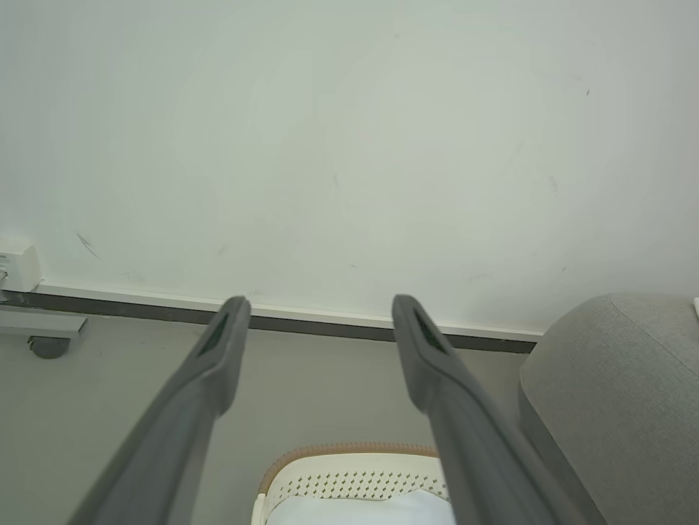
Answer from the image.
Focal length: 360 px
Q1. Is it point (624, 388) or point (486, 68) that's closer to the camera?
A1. point (624, 388)

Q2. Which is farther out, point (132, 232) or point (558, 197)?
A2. point (558, 197)

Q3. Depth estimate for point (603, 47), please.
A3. 621mm

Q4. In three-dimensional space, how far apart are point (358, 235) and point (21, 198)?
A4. 640mm

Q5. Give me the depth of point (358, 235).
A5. 726mm

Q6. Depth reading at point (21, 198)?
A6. 582mm

